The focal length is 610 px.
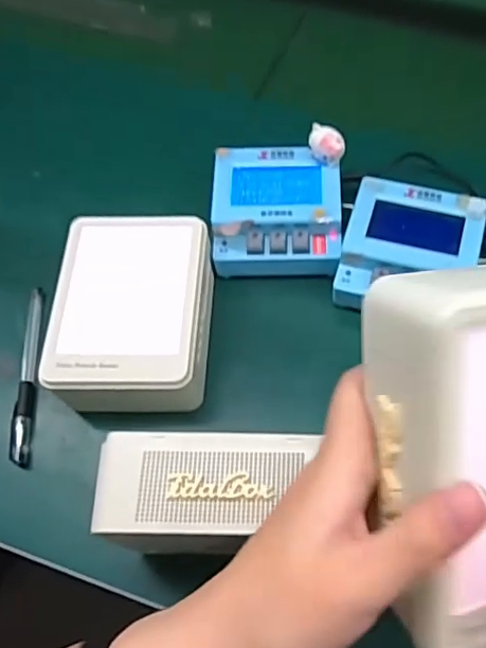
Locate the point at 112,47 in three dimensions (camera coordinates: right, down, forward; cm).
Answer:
(-13.6, -29.4, 69.0)

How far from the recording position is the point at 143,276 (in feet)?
1.485

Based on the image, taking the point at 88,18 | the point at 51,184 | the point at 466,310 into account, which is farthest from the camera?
the point at 88,18

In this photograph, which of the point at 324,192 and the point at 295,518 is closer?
the point at 295,518

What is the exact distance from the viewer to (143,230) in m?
0.470

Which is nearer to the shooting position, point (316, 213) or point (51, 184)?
point (316, 213)

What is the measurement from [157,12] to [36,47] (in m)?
0.135

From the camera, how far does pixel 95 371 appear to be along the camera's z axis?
16.61 inches

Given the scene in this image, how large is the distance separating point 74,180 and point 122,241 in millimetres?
164

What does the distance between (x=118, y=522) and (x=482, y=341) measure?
0.717 feet

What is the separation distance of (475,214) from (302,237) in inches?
5.28

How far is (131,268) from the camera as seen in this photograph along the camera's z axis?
18.00 inches

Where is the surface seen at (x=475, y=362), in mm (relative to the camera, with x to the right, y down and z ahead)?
(74, 12, 186)

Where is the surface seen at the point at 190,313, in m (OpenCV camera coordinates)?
(-0.036, -0.006, 0.435)

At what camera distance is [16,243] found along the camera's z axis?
0.558 m

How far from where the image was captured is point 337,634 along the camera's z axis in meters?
0.189

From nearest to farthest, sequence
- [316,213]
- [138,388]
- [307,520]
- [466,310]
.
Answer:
[466,310] < [307,520] < [138,388] < [316,213]

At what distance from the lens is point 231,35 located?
26.35 inches

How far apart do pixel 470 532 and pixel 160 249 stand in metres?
0.335

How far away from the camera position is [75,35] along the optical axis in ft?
2.318

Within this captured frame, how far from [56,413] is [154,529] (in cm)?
18.1

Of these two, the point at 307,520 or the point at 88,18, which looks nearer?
the point at 307,520

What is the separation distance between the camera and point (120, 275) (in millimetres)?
455
